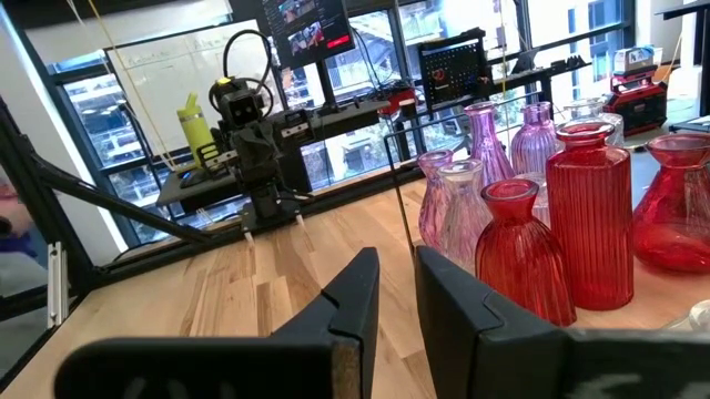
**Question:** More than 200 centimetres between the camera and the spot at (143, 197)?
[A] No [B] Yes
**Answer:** B

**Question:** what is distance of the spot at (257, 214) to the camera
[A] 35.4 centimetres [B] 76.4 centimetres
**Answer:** B

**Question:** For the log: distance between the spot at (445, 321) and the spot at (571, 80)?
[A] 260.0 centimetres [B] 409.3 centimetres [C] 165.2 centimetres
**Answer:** B

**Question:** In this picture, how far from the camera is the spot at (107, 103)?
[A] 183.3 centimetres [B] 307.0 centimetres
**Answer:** B

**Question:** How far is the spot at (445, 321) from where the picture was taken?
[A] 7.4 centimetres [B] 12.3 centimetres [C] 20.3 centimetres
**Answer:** A

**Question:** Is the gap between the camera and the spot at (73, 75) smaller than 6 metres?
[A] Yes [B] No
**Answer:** A

